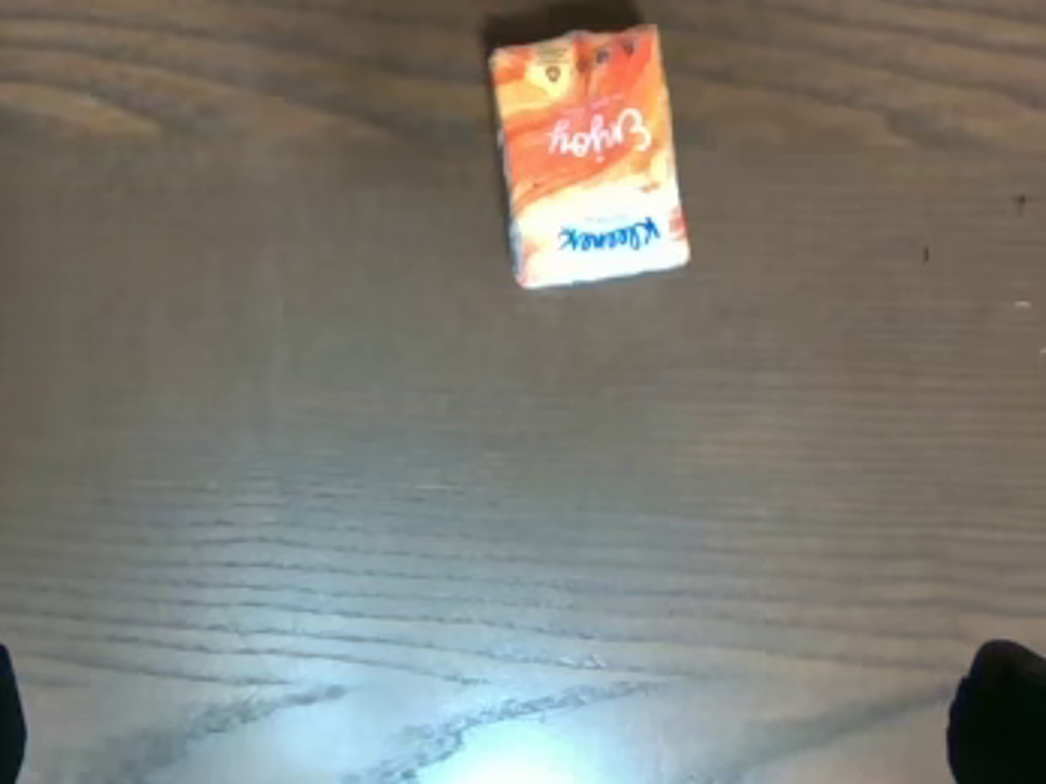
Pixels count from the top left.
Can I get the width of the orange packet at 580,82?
approx. 2 in
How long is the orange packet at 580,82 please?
approx. 3 in
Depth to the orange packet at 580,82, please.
approx. 12 in
